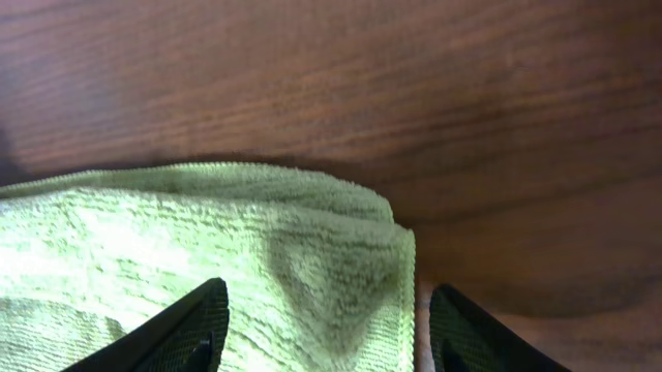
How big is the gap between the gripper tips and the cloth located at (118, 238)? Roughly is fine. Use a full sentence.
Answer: The Euclidean distance from the gripper fingertips to the cloth located at (118, 238) is 101mm.
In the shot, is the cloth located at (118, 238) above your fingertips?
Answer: Yes.
